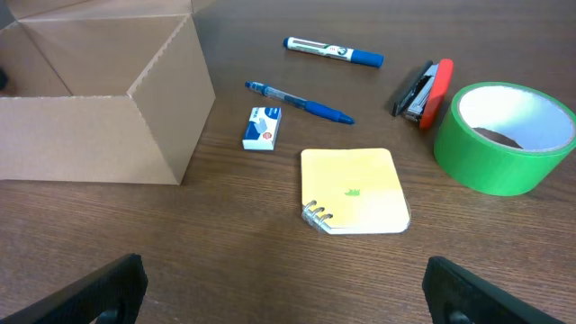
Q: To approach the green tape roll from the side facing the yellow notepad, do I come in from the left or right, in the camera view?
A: left
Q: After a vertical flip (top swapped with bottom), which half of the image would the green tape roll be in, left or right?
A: right
